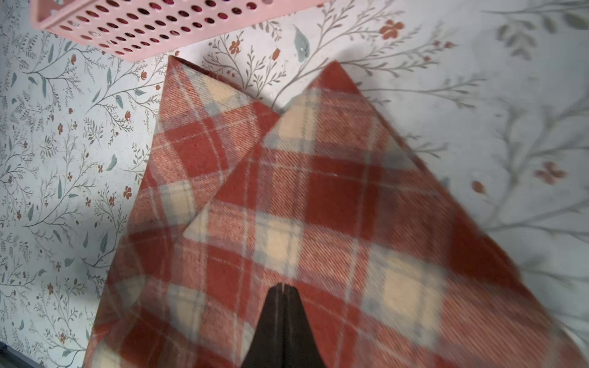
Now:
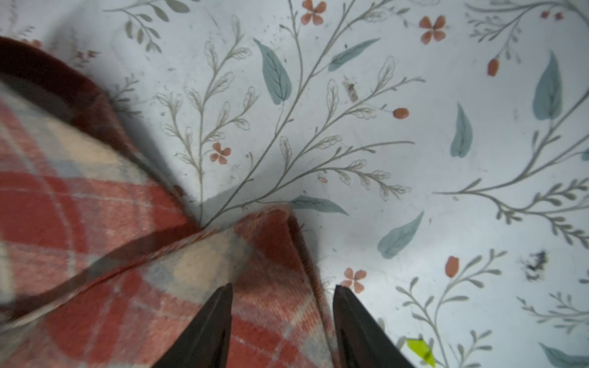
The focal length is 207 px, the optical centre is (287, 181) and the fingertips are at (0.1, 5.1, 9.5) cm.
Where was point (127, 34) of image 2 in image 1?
[497, 36]
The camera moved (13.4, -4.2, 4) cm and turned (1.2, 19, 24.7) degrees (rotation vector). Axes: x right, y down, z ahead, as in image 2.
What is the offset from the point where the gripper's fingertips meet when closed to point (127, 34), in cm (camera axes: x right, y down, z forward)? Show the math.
Match in image 1: (497, 36)
Lens distortion: small
Without the rotation = (497, 36) rotated by (-1.2, -19, -24.7) degrees = (332, 20)
Parallax in x = 332 - 127 = 205 px
Pixels from centre = 332 - 287 = 45 px
Depth = (focal length · move right - pixels from centre · move ahead) / parallax = (207 · 13.4 - 45 · 4) / 205 = (2773.8 - 180) / 205 = 2593.8 / 205 = 12.7 cm
Right of the camera ≈ -9.9 cm
Down from the camera ≈ -8.5 cm
Offset = (right, down, depth) - fingertips = (-9.9, -8.5, 12.7) - (0.1, 5.1, 9.5) = (-10.0, -13.6, 3.2) cm
Between the fingers? no
